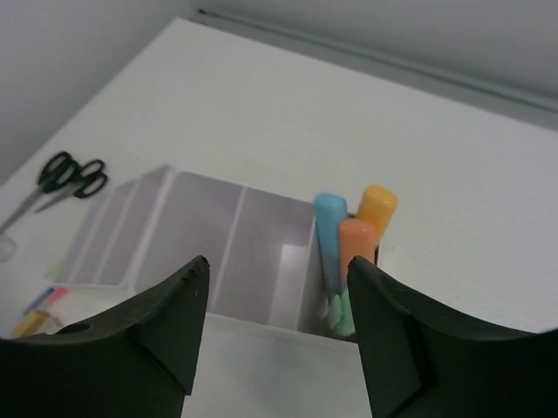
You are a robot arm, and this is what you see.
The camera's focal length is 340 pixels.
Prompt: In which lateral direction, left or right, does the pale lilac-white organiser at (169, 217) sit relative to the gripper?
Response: Left

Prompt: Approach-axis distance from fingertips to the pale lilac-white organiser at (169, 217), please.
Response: 7.8cm

